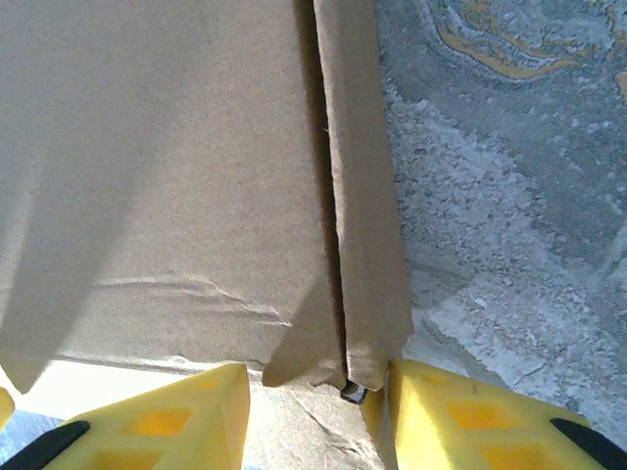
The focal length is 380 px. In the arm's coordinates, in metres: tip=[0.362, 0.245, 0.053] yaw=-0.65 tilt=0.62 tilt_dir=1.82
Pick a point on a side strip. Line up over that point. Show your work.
Side strip: at (366, 245)
Going straight down, the gripper lands at: (323, 376)
Error right in the image ≈ 0.011 m
Error up in the image ≈ 0.033 m
Image right, in the arm's axes = (cos(yaw), sin(yaw)) = (cos(-0.65), sin(-0.65)) = (0.796, -0.605)
Image up, in the arm's axes = (-sin(yaw), cos(yaw)) = (0.605, 0.796)
Move = error right × image right + error up × image up = 0.011 × (0.796, -0.605) + 0.033 × (0.605, 0.796) = (0.029, 0.020) m
New position = tip + move = (0.362, 0.245) + (0.029, 0.020) = (0.391, 0.265) m
Distance to move = √(0.029² + 0.020²) = 0.035 m
Lined up already (within 0.02 m)? 0.035 ≥ 0.02, so no
